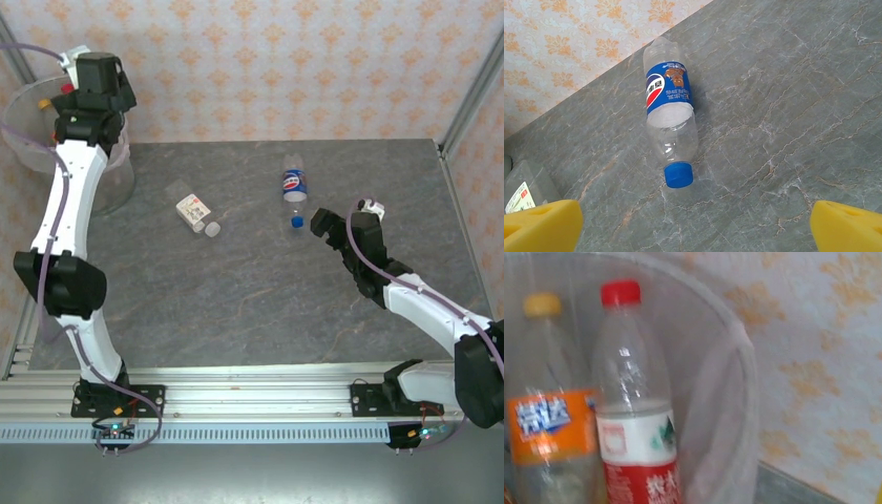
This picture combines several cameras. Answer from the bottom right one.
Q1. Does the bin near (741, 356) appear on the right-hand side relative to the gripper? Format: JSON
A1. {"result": true}

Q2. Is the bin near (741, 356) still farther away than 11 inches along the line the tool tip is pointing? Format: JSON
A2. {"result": false}

